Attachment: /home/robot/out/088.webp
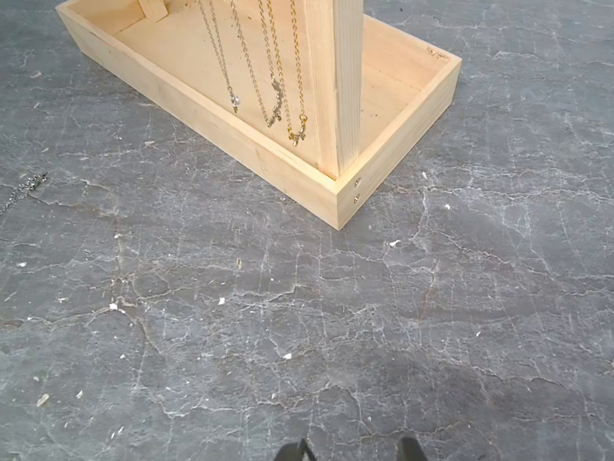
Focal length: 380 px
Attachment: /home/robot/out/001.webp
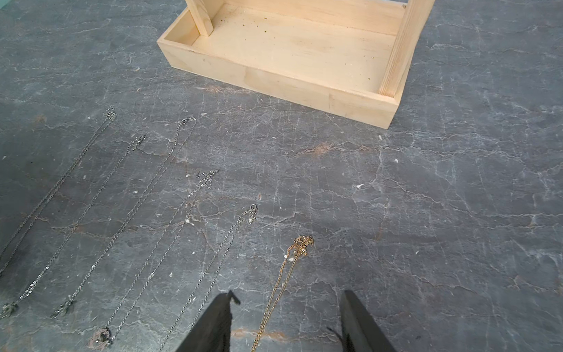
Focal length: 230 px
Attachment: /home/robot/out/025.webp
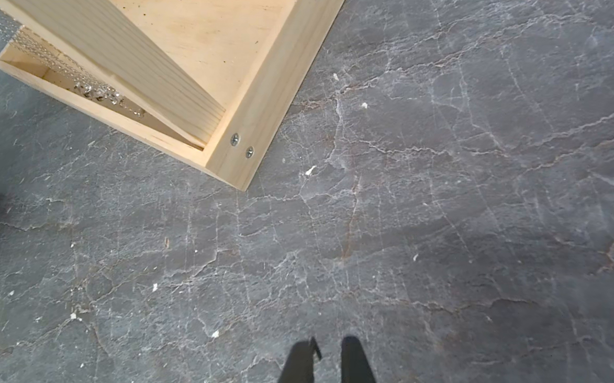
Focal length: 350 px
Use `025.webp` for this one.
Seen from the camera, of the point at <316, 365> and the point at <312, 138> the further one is the point at <312, 138>.
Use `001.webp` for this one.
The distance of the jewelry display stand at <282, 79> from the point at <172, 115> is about 14.8 cm.
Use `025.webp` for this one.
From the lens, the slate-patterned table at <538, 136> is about 15.9 cm away.
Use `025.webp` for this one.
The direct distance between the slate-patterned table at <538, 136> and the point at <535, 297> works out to 6.9 cm.
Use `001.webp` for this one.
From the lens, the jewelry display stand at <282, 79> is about 26.7 cm away.
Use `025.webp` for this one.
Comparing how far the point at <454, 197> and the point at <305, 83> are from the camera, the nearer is the point at <454, 197>.
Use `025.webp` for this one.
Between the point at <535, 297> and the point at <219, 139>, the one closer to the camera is the point at <535, 297>.
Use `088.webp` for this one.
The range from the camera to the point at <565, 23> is 37.0 cm.
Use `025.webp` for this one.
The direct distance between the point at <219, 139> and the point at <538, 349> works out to 16.8 cm.
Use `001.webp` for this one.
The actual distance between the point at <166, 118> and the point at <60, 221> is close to 15.4 cm.
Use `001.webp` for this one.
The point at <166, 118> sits 30.1 cm from the camera.
